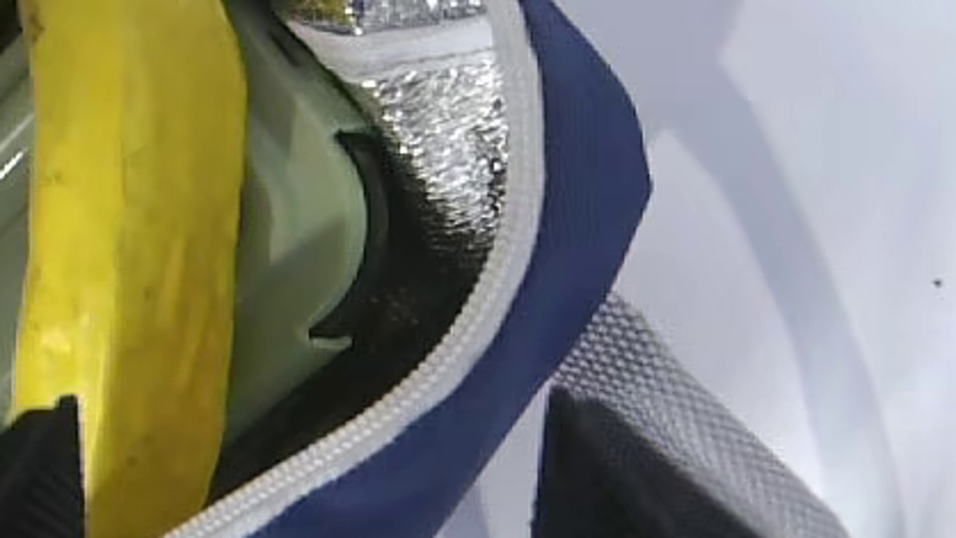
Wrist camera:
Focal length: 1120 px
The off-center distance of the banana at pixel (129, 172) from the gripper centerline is 0.029 meters left.
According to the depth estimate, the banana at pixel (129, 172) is 0.198 meters from the camera.
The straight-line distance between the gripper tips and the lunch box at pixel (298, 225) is 0.106 meters.
